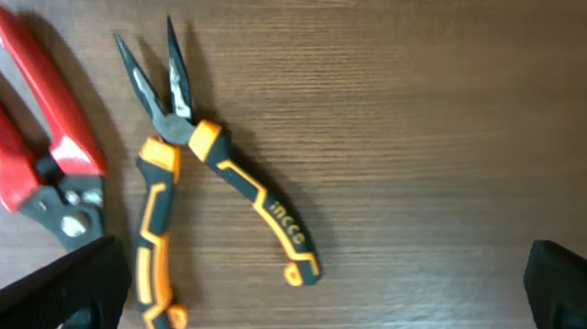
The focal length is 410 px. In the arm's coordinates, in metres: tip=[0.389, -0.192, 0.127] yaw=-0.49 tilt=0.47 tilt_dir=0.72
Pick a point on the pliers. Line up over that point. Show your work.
Pliers: pixel (47, 184)
Going straight down, the gripper lands at: (284, 173)
Gap right in the image ~ -0.120 m
Gap up in the image ~ -0.003 m
Image right, in the arm's axes = (cos(yaw), sin(yaw)) = (cos(-0.49), sin(-0.49)) = (0.882, -0.471)
Image up, in the arm's axes = (-sin(yaw), cos(yaw)) = (0.471, 0.882)
Move = gap right * image right + gap up * image up = -0.120 * (0.882, -0.471) + (-0.003) * (0.471, 0.882) = (-0.107, 0.054) m
Goal = tip + move = (0.389, -0.192) + (-0.107, 0.054) = (0.282, -0.138) m
Length of the move = sqrt((-0.107)**2 + 0.054**2) = 0.120 m
Lined up before the move (within 0.02 m)? 0.120 >= 0.02, so no
